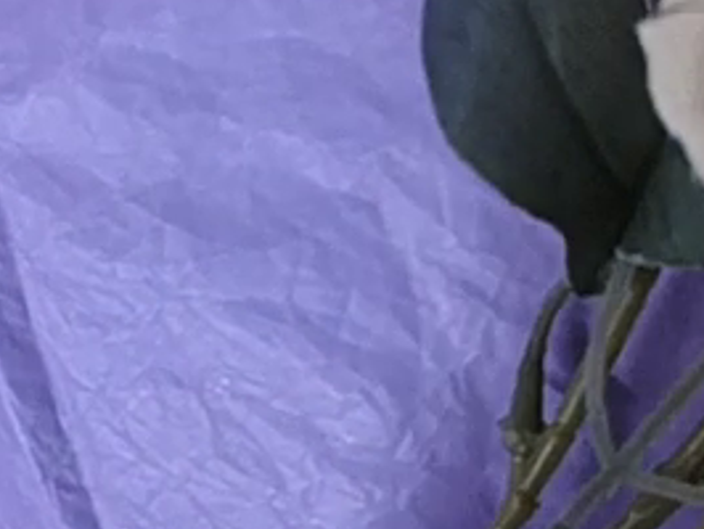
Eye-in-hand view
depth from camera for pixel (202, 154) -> 10.3 centimeters, roughly.
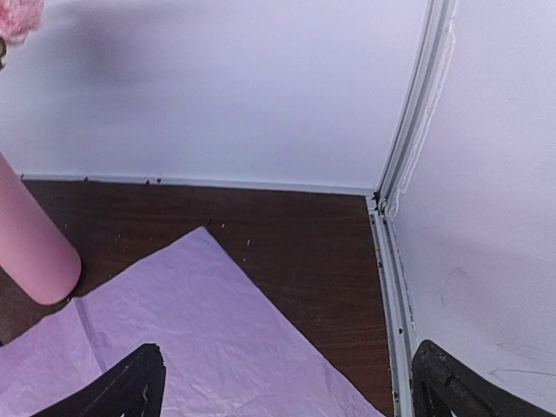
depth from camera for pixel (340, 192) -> 59.0 centimeters, roughly.
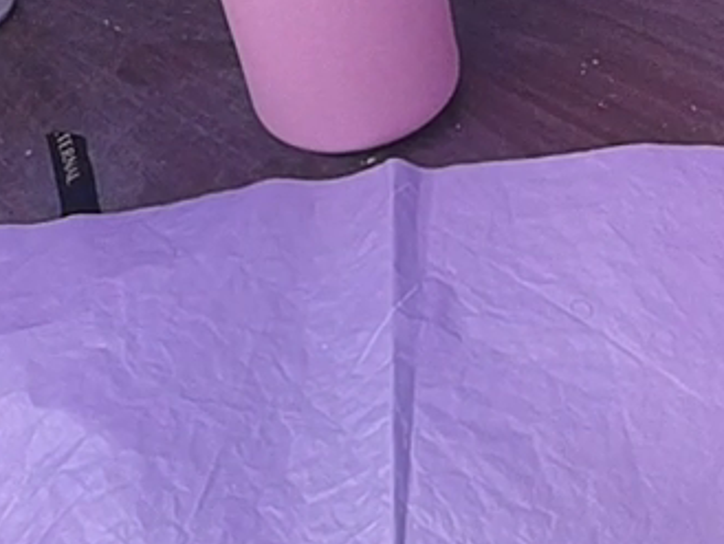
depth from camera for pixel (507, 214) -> 36.9 centimeters, roughly.
